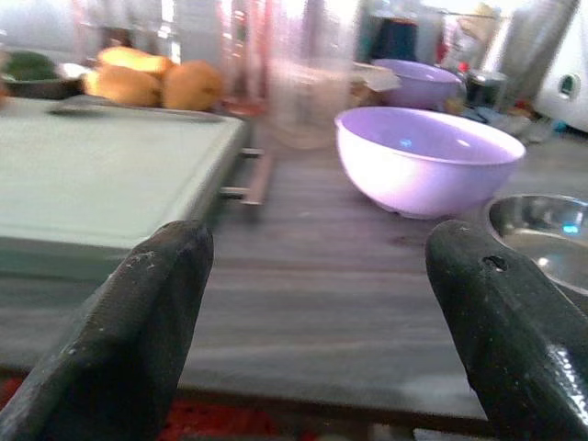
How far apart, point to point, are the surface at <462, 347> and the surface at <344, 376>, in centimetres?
9.7 centimetres

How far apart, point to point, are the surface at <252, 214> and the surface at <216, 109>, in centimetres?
28.2 centimetres

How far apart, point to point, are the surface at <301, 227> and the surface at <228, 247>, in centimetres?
5.7 centimetres

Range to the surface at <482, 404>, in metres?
0.071 metres

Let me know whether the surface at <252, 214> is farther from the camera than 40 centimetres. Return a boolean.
false

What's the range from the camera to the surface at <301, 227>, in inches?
10.5 inches

